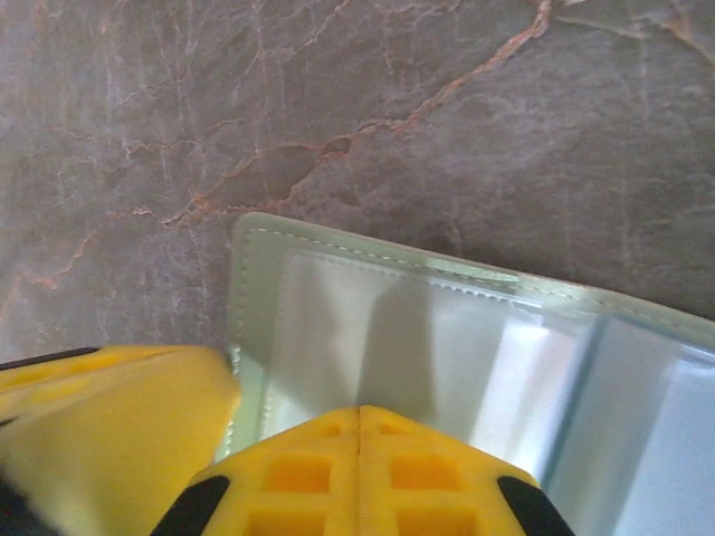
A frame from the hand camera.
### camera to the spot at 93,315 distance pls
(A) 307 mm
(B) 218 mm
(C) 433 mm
(B) 218 mm

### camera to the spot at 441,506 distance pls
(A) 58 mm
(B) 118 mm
(A) 58 mm

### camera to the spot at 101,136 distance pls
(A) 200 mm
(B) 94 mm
(A) 200 mm

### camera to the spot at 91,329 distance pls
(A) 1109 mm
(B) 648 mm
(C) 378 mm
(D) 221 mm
(D) 221 mm

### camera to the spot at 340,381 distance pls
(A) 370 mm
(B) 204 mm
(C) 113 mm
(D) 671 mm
(C) 113 mm

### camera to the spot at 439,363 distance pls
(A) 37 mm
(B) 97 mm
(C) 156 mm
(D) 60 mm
(B) 97 mm

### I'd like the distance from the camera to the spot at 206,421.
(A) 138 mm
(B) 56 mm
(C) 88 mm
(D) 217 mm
(C) 88 mm

